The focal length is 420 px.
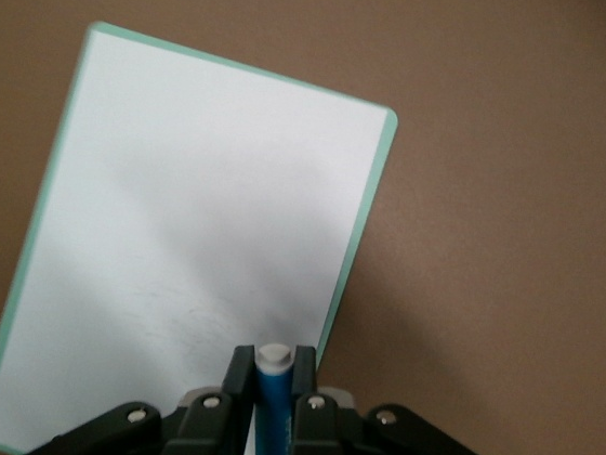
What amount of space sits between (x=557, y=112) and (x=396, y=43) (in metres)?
0.12

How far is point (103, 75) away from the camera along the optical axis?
290 millimetres

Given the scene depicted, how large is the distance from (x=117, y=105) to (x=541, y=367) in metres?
0.34

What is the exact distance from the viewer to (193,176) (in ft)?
0.94

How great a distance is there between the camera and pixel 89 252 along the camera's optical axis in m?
0.29

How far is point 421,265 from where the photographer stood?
27.8 centimetres

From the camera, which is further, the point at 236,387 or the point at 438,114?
the point at 438,114

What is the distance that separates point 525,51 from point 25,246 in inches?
14.49

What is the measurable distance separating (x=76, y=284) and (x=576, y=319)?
1.110 feet

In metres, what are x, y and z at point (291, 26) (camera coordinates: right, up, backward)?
(-0.008, 0.137, -0.282)

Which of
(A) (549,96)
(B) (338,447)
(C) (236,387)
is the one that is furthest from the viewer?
(A) (549,96)

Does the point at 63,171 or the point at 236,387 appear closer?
the point at 236,387

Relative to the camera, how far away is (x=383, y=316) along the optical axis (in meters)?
0.28

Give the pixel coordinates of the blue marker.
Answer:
[272, 403]

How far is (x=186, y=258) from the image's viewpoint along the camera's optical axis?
0.29 m

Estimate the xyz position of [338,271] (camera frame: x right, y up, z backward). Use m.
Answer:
(0.023, -0.029, -0.280)

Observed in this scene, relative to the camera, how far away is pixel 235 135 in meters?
0.28

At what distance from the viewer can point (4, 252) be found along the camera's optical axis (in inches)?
11.70
